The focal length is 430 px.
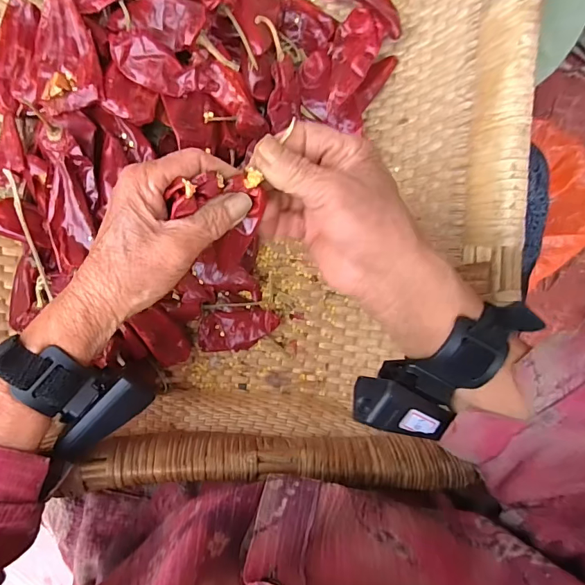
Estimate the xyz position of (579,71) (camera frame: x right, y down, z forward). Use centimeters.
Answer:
(53.5, -41.6, 94.4)

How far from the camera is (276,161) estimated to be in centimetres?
25.6

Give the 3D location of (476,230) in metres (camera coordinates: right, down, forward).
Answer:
(0.134, -0.044, 0.349)

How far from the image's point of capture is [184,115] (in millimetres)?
340

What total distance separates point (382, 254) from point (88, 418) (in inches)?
8.25

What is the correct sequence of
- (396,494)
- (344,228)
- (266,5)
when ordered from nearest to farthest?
(344,228) → (396,494) → (266,5)

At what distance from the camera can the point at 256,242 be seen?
398 mm

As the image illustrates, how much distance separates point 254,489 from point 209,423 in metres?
0.11

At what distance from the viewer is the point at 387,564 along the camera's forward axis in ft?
0.73

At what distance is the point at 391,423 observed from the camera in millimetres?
263

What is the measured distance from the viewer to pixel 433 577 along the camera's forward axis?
0.743ft

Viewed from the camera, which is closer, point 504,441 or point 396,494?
point 504,441

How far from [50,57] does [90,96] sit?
0.04m

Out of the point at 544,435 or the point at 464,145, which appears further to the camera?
the point at 464,145

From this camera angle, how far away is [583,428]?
10.16 inches

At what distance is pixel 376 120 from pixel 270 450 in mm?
305

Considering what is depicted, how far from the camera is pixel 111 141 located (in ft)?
1.07

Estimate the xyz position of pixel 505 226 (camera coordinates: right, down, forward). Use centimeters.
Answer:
(14.9, -4.5, 33.6)

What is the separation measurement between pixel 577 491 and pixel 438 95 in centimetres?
30.9

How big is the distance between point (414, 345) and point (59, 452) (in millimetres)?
239

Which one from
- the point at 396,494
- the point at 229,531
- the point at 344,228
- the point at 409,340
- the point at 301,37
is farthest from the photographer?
the point at 301,37

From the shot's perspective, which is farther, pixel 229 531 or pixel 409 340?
pixel 409 340

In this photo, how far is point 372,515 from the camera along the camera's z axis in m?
0.25
